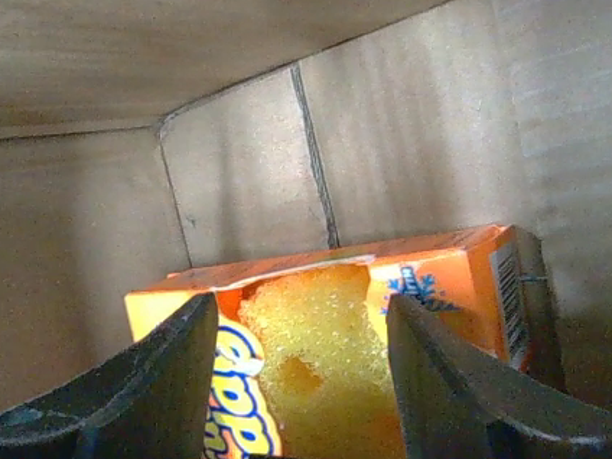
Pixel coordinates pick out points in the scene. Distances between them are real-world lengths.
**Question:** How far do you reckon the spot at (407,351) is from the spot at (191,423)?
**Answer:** 4.8 centimetres

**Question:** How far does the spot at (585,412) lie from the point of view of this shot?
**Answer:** 7.4 centimetres

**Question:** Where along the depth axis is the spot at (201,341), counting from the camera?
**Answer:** 12.6 centimetres

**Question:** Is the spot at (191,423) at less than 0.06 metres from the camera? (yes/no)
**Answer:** no

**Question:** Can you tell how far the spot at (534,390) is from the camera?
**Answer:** 8.4 centimetres

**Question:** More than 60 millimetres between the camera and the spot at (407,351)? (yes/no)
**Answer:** yes

